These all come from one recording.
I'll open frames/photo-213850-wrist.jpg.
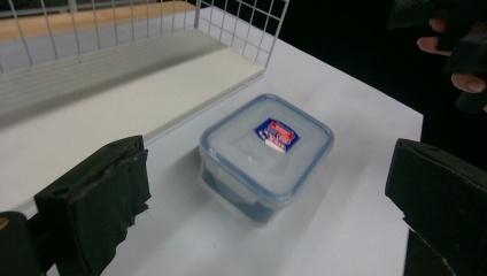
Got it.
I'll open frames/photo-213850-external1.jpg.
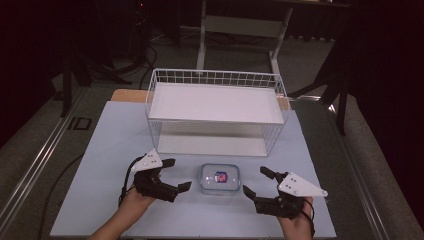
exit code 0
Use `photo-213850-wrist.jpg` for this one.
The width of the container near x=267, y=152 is 0.093 m.
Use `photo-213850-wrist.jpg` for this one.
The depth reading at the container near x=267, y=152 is 0.210 m.
